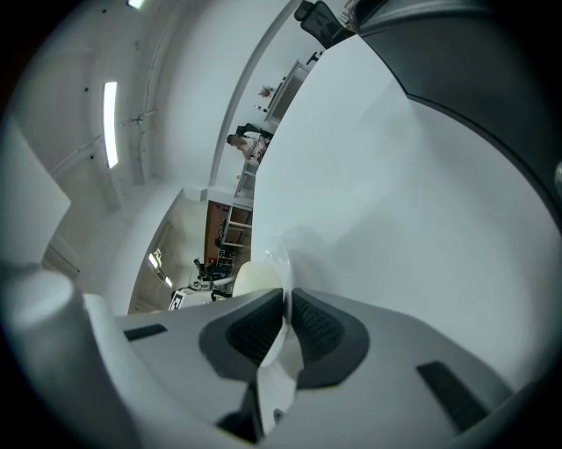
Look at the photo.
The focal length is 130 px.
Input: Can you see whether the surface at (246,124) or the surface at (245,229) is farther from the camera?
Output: surface at (245,229)
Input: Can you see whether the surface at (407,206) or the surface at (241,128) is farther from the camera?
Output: surface at (241,128)
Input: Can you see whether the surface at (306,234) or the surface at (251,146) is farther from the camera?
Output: surface at (251,146)
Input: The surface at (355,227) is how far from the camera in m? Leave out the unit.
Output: 0.10
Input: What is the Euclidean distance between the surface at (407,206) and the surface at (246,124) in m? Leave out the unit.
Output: 3.04
